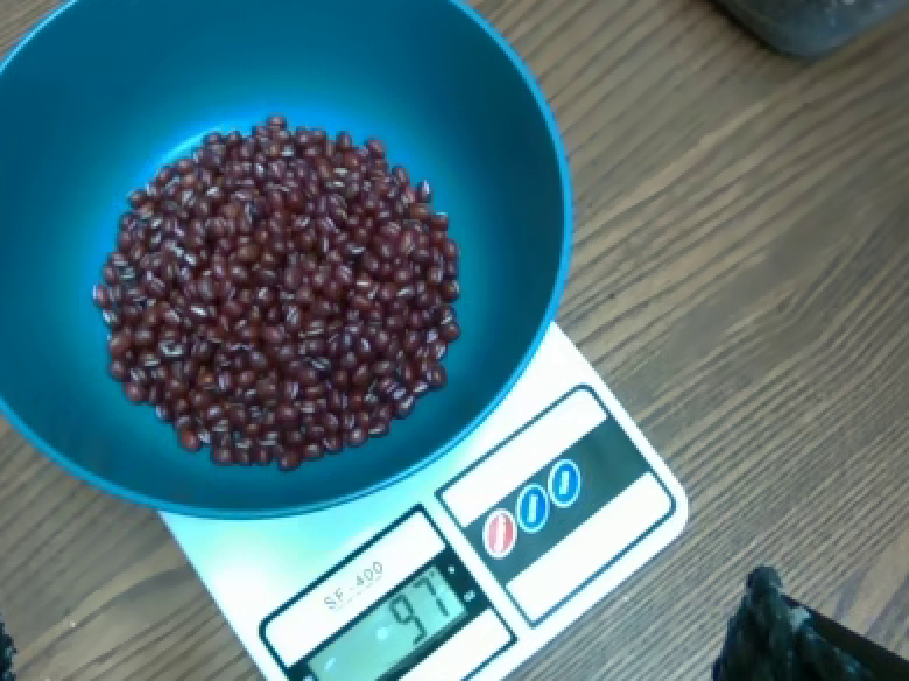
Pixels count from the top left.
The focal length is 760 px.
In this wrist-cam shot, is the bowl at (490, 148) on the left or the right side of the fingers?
Right
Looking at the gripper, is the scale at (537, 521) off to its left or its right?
Right
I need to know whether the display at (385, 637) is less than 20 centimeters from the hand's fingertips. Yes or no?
Yes
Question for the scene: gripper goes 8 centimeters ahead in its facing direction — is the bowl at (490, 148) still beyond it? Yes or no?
Yes
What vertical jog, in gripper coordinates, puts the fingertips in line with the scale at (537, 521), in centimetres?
9.3 centimeters down
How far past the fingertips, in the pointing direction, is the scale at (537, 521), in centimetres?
13.8 centimeters
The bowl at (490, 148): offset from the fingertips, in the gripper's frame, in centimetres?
3.6 centimeters right / 2.7 centimeters up / 16.7 centimeters forward
